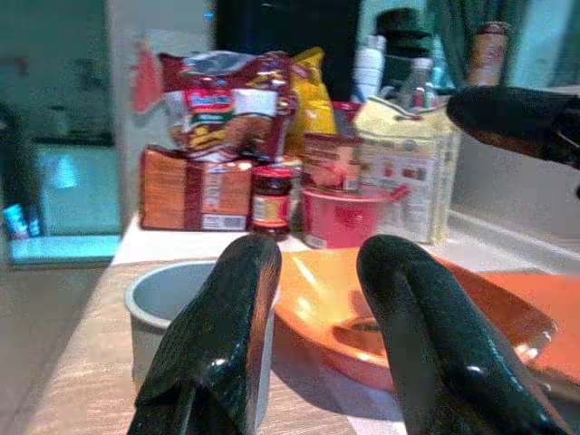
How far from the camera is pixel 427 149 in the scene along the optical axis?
523 millimetres

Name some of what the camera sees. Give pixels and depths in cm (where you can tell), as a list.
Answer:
- jar (270, 200): 52.8 cm
- grey cup (168, 304)
- orange bowl (326, 294): 32.0 cm
- table (73, 399): 21.7 cm

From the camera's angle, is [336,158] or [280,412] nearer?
[280,412]

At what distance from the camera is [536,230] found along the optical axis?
512 millimetres

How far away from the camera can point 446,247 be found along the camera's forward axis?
1.857 feet

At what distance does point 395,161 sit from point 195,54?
0.334m

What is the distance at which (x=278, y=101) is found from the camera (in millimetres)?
536

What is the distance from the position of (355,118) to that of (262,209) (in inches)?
8.61

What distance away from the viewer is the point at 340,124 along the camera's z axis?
61.1cm

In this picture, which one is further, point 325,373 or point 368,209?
point 368,209

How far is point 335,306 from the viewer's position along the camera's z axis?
31.8cm

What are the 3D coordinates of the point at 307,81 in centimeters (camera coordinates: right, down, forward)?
(2.4, -20.7, 56.2)

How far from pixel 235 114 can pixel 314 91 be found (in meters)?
0.131

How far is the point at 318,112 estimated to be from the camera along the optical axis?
0.574 meters

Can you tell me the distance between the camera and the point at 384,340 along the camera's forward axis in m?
0.089

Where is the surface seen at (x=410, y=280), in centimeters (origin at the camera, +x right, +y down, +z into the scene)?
(2.3, 1.2, 7.2)

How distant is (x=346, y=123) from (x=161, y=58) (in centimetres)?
29.8
